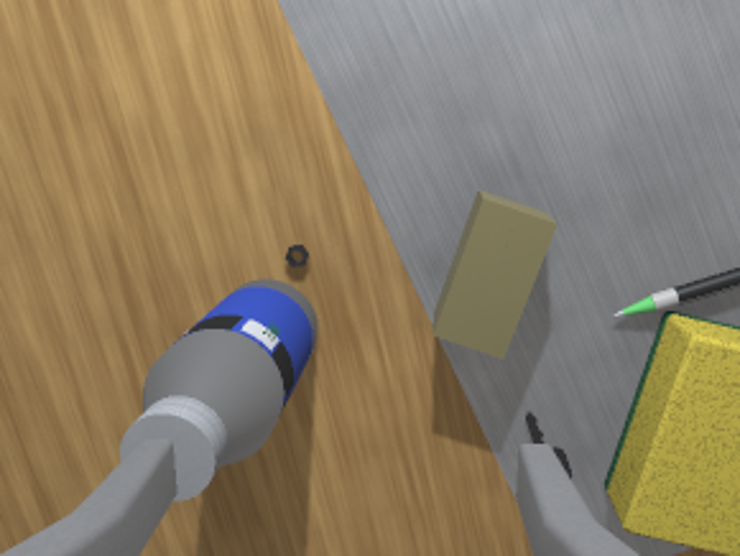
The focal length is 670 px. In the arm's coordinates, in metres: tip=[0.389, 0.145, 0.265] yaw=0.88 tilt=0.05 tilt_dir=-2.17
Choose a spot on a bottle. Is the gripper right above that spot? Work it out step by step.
Bottle: at (225, 381)
Where the gripper would land: (401, 247)
Offset right in the image ≈ -0.054 m
Offset up in the image ≈ -0.027 m
Image right, in the arm's axes = (cos(yaw), sin(yaw)) = (cos(0.88), sin(0.88)) = (0.637, 0.771)
Image up, in the arm's axes = (-sin(yaw), cos(yaw)) = (-0.771, 0.637)
Move = offset right · image right + offset up · image up = -0.054 · (0.637, 0.771) + (-0.027) · (-0.771, 0.637) = (-0.014, -0.059) m
Target = tip + move = (0.389, 0.145) + (-0.014, -0.059) = (0.375, 0.086) m
Length of the move = √((-0.014)² + (-0.059)²) = 0.061 m
Lined up (within 0.02 m)? 0.061 ≥ 0.02, so no
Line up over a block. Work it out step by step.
Block: at (493, 274)
Where the gripper would land: (401, 247)
Offset right in the image ≈ 0.041 m
Offset up in the image ≈ -0.005 m
Image right, in the arm's axes = (cos(yaw), sin(yaw)) = (cos(0.88), sin(0.88)) = (0.637, 0.771)
Image up, in the arm's axes = (-sin(yaw), cos(yaw)) = (-0.771, 0.637)
Move = offset right · image right + offset up · image up = 0.041 · (0.637, 0.771) + (-0.005) · (-0.771, 0.637) = (0.030, 0.028) m
Target = tip + move = (0.389, 0.145) + (0.030, 0.028) = (0.419, 0.173) m
Length of the move = √(0.030² + 0.028²) = 0.041 m
Already lined up (within 0.02 m)? 0.041 ≥ 0.02, so no
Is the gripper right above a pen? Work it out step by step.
Pen: at (715, 284)
Where the gripper would land: (401, 247)
Offset right in the image ≈ 0.144 m
Offset up in the image ≈ -0.014 m
Image right, in the arm's axes = (cos(yaw), sin(yaw)) = (cos(0.88), sin(0.88)) = (0.637, 0.771)
Image up, in the arm's axes = (-sin(yaw), cos(yaw)) = (-0.771, 0.637)
Move = offset right · image right + offset up · image up = 0.144 · (0.637, 0.771) + (-0.014) · (-0.771, 0.637) = (0.103, 0.102) m
Target = tip + move = (0.389, 0.145) + (0.103, 0.102) = (0.492, 0.247) m
Length of the move = √(0.103² + 0.102²) = 0.145 m
Lined up (within 0.02 m)? 0.145 ≥ 0.02, so no
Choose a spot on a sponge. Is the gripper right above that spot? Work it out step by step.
Sponge: at (715, 434)
Where the gripper would land: (401, 247)
Offset right in the image ≈ 0.139 m
Offset up in the image ≈ -0.074 m
Image right, in the arm's axes = (cos(yaw), sin(yaw)) = (cos(0.88), sin(0.88)) = (0.637, 0.771)
Image up, in the arm's axes = (-sin(yaw), cos(yaw)) = (-0.771, 0.637)
Move = offset right · image right + offset up · image up = 0.139 · (0.637, 0.771) + (-0.074) · (-0.771, 0.637) = (0.146, 0.060) m
Target = tip + move = (0.389, 0.145) + (0.146, 0.060) = (0.535, 0.205) m
Length of the move = √(0.146² + 0.060²) = 0.158 m
Lined up (within 0.02 m)? 0.158 ≥ 0.02, so no
